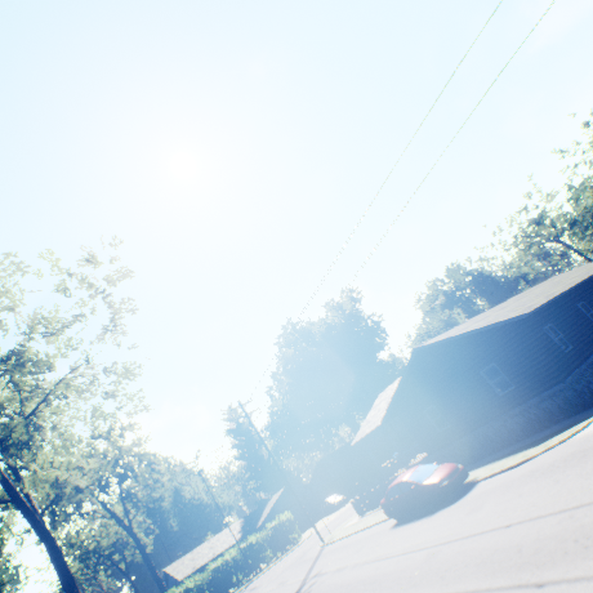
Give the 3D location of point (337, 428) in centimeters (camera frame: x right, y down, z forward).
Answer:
(760, 2541, 7584)

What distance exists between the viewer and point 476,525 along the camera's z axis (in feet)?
38.4

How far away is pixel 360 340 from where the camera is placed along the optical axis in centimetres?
7479

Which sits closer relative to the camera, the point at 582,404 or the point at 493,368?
the point at 582,404

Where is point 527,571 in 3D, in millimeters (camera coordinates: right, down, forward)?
(4446, 5330, 7524)

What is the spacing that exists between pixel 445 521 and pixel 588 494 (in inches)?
249

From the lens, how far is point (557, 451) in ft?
44.5

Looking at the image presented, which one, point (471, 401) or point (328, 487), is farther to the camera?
point (328, 487)

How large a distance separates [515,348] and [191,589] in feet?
111

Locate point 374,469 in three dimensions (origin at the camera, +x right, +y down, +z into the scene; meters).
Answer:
(9.60, 21.69, 49.18)

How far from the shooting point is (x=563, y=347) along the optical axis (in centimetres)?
2818

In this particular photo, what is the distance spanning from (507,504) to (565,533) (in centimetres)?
398

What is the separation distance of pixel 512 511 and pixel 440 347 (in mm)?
13304

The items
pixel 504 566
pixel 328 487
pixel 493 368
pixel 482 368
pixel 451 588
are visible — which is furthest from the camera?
pixel 328 487

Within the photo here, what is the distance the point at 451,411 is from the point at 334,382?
48875mm

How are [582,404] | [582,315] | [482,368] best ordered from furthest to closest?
[582,315] → [482,368] → [582,404]

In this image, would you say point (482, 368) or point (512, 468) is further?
point (482, 368)

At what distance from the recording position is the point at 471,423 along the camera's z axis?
23.2 m

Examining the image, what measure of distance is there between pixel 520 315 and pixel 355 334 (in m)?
60.2

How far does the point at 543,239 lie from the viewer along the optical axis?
68.4 metres

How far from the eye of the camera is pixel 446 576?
958 cm

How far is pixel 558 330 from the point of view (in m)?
21.9

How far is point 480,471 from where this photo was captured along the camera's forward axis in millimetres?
17677
